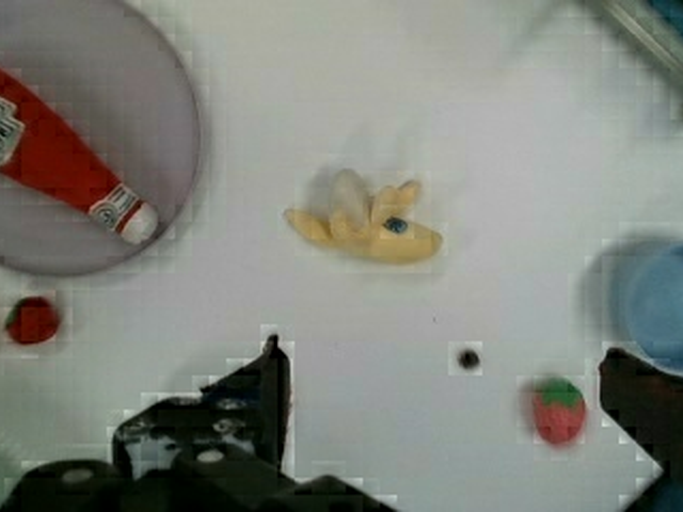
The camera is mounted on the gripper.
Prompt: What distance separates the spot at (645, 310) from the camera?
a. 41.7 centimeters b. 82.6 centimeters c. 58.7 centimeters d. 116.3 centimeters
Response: c

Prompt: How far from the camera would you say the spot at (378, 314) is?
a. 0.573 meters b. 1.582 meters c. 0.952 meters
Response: a

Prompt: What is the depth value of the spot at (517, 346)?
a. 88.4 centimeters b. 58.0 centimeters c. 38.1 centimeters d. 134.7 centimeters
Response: b

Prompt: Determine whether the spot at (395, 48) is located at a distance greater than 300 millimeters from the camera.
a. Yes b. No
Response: a

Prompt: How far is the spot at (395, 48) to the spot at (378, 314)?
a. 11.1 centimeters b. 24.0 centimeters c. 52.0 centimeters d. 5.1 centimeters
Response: b

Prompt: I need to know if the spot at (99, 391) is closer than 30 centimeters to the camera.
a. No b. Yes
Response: a

